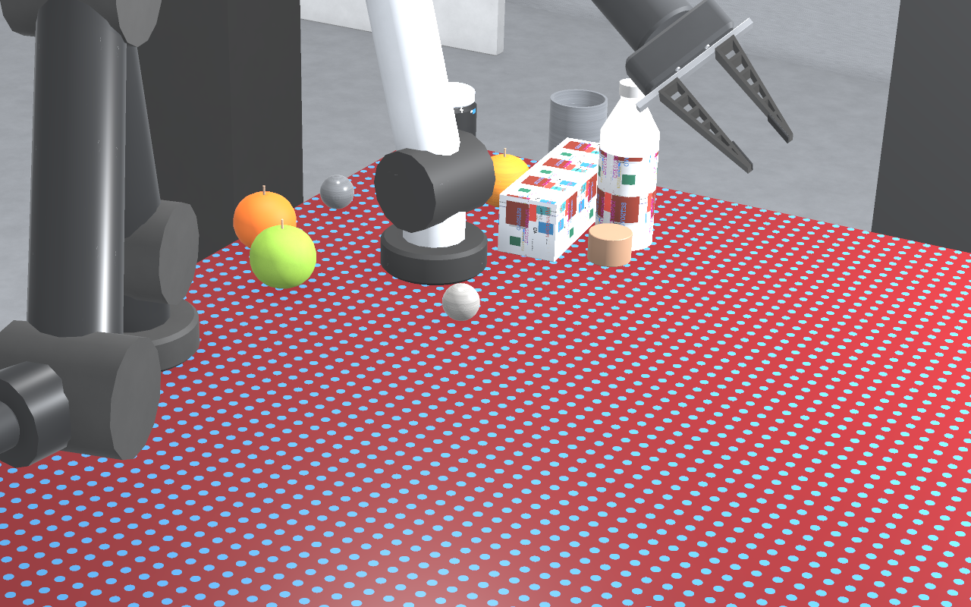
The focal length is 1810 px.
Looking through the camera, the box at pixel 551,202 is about 2.0 m away.
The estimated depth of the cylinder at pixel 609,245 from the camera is 2.0 m.
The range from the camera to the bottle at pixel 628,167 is 2.0 m.
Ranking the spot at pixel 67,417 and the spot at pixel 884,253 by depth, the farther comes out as the spot at pixel 884,253.
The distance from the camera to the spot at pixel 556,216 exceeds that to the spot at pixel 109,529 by 0.5 m.
